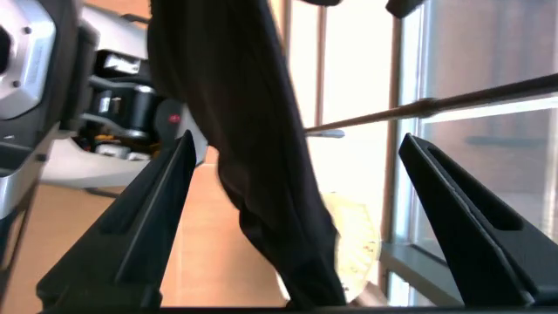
Comparing how far the spot at pixel (48,225) and the spot at pixel (58,100) are from the camera, the nearer is the spot at pixel (58,100).
The distance from the camera to the spot at pixel (420,33) is 1.25 m.
Between the spot at pixel (472,153) and the spot at pixel (366,153), the object deeper in the scene is the spot at pixel (366,153).
Looking through the camera, the spot at pixel (234,262) is about 1.27 m away.
The picture puts the spot at pixel (440,136) at a depth of 1.21 m.
